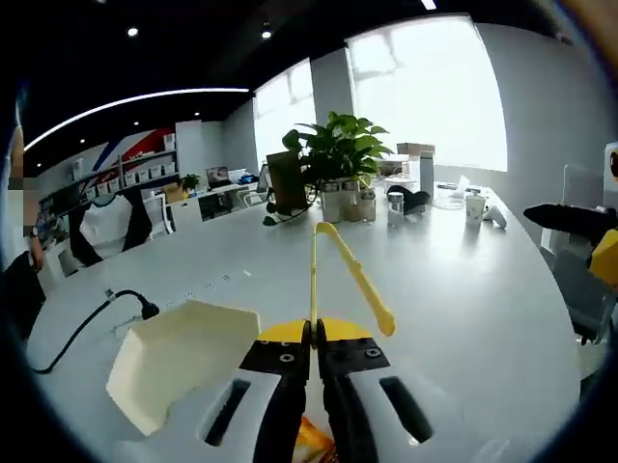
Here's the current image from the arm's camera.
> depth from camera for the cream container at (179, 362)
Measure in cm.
15.9 centimeters
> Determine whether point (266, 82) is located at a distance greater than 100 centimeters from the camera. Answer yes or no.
yes
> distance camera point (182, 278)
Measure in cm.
36.1 centimeters
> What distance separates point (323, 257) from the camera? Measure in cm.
41.4 centimeters
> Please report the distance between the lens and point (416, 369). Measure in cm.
14.6 centimeters
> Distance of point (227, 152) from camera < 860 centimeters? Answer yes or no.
yes
